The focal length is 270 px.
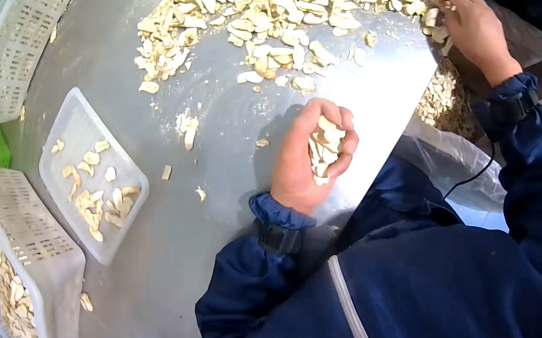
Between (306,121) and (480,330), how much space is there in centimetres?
24.5

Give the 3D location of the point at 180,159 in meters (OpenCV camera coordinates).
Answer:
(-0.135, -0.013, 0.387)

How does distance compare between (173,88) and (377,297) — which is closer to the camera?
(377,297)

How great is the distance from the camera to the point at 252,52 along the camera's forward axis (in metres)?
0.355

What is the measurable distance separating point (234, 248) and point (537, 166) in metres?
0.405

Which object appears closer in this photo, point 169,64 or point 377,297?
point 377,297

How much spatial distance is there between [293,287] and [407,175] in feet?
1.032

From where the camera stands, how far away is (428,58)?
0.326 metres

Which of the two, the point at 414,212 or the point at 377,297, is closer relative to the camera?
the point at 377,297

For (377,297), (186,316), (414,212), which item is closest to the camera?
(377,297)

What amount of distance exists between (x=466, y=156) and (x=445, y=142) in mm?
52

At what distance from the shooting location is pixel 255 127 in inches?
14.52

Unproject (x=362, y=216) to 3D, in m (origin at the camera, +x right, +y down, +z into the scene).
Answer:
(0.131, 0.070, 0.375)

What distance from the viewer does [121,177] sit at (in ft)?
1.307

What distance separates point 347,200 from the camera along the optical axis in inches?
14.04

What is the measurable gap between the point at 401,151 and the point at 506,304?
1.330 feet

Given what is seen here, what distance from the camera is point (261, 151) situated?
37.0 centimetres

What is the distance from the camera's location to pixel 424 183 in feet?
1.480

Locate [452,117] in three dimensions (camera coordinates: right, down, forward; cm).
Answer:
(58.2, -16.9, 72.2)

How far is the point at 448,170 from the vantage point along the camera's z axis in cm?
43.9

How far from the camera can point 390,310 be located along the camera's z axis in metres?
0.175

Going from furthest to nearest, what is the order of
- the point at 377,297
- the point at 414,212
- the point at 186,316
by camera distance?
the point at 186,316
the point at 414,212
the point at 377,297

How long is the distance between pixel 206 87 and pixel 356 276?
316 millimetres
